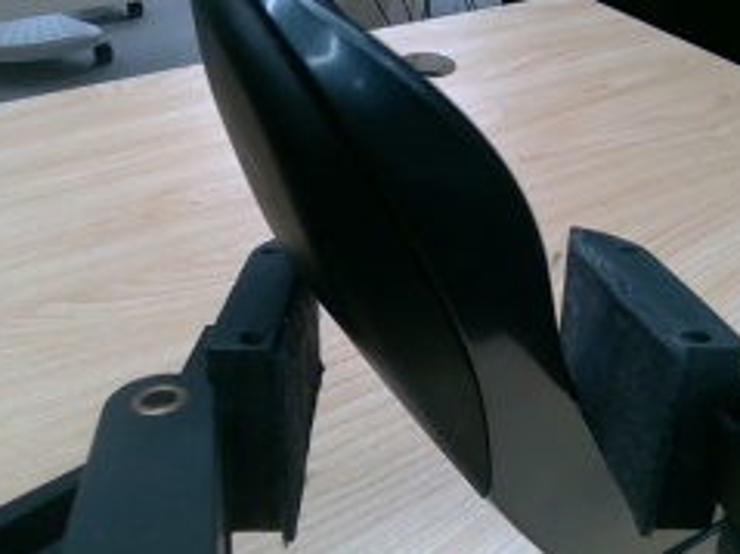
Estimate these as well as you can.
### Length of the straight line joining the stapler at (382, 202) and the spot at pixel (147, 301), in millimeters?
Straight line: 298mm.

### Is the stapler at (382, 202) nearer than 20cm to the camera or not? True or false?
true

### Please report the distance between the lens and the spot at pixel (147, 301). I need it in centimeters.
Its depth is about 34.2cm.

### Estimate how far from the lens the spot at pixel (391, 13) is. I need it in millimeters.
The spot at pixel (391, 13) sits about 1699mm away.

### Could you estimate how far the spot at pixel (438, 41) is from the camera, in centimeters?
Estimated at 59.9cm.

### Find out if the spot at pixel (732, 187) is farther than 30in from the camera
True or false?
false

